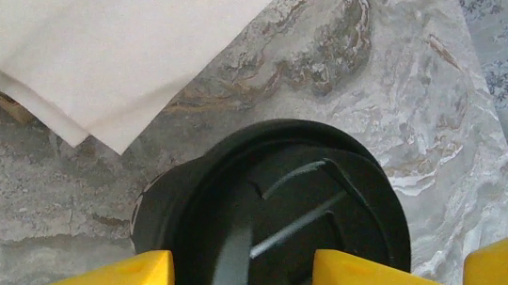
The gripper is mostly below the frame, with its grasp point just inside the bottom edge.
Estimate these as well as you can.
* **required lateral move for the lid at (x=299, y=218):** Right.
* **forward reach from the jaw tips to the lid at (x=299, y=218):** 1.5 cm.
